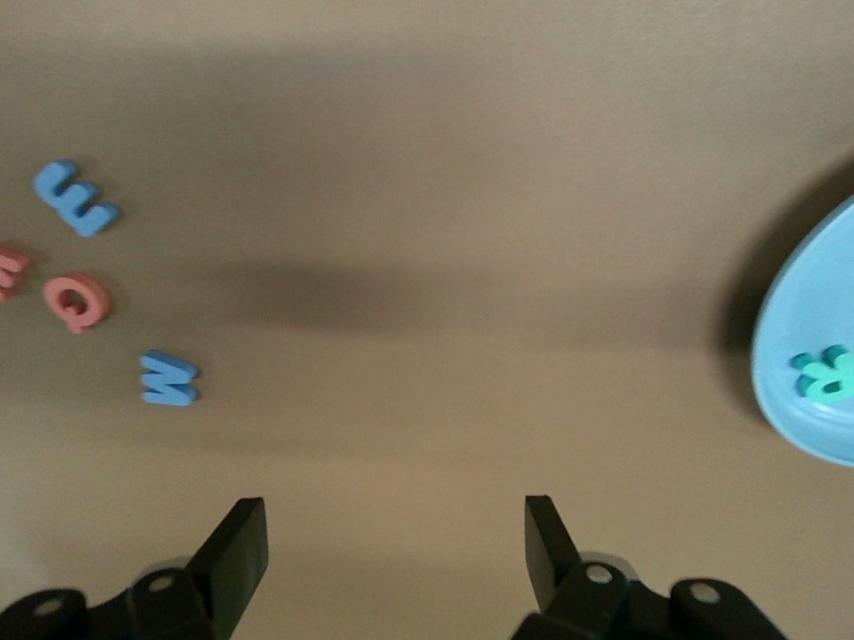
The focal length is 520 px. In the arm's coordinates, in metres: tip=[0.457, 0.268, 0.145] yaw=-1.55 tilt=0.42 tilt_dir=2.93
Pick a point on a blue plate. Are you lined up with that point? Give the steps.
Blue plate: pixel (802, 366)
Going straight down, the gripper lands at: (433, 296)
Error right in the picture ≈ 0.208 m
Error up in the picture ≈ -0.033 m
Picture right, in the arm's axes = (cos(yaw), sin(yaw)) = (cos(-1.55), sin(-1.55)) = (0.021, -1.000)
Picture up, in the arm's axes = (-sin(yaw), cos(yaw)) = (1.000, 0.021)
Move = error right × picture right + error up × picture up = 0.208 × (0.021, -1.000) + (-0.033) × (1.000, 0.021) = (-0.029, -0.209) m
Goal = tip + move = (0.457, 0.268) + (-0.029, -0.209) = (0.428, 0.059) m
Distance to move = √((-0.029)² + (-0.209)²) = 0.211 m
Lined up (within 0.02 m)? 0.211 ≥ 0.02, so no
